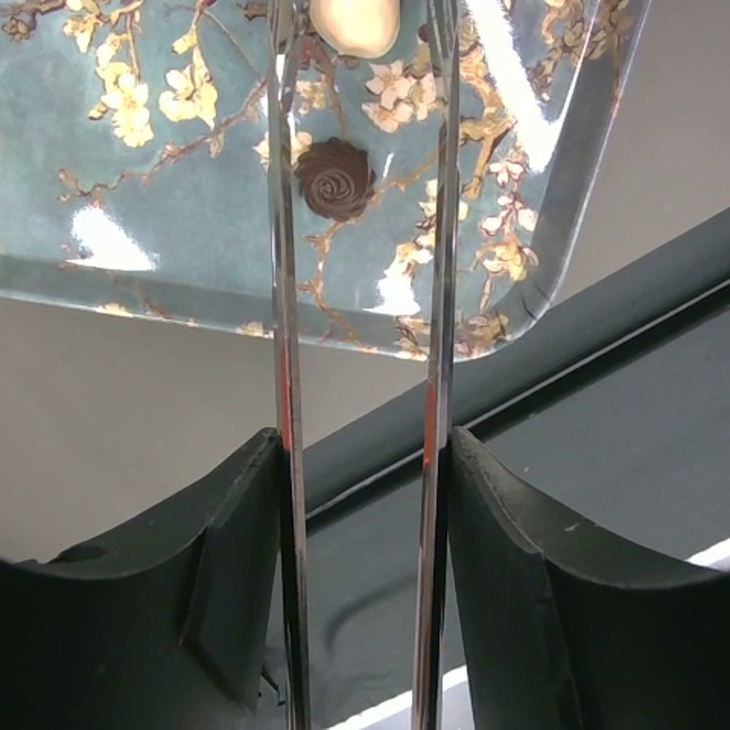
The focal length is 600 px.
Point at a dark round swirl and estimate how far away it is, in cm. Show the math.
Position in the image: (336, 178)
Edge pixels: (300, 192), (370, 168)
Size in the image = √((370 - 300)² + (192 - 168)²) = 74 px
Physical size ≈ 2.7 cm
Distance = focal length · physical size / size in the image = 600 · 2.7 / 74 = 21.9 cm
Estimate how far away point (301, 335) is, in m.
0.23
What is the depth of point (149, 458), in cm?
27.0
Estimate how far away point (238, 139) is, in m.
0.21
